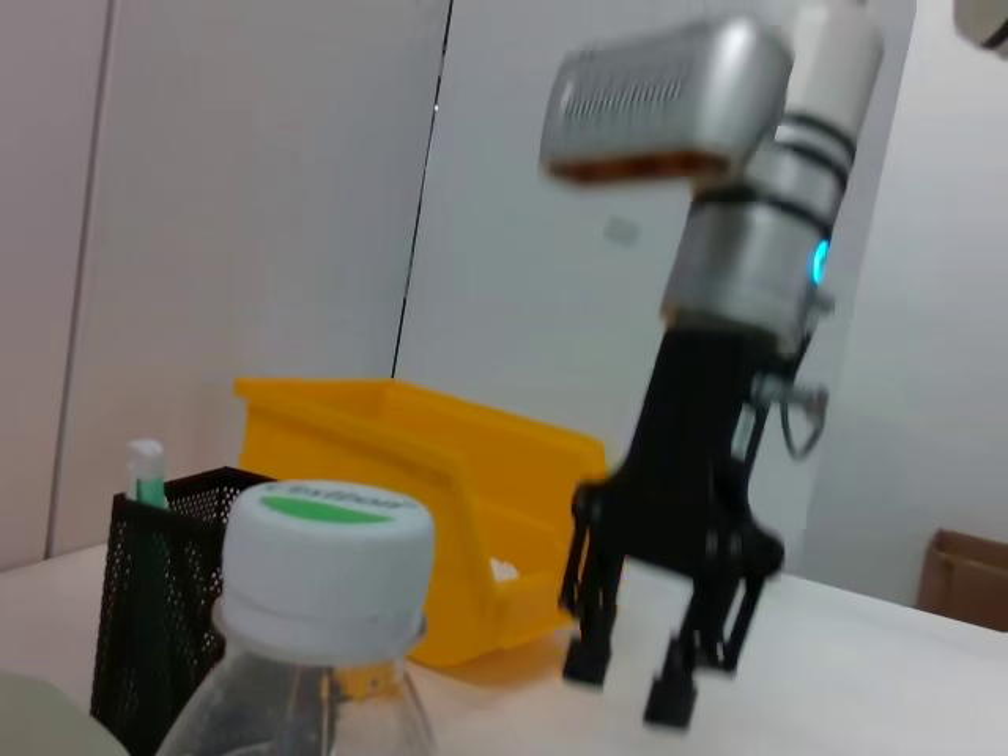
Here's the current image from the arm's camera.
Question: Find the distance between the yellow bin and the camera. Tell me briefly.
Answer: Maybe 642 mm.

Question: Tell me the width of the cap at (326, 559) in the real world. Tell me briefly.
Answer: 29 mm or so.

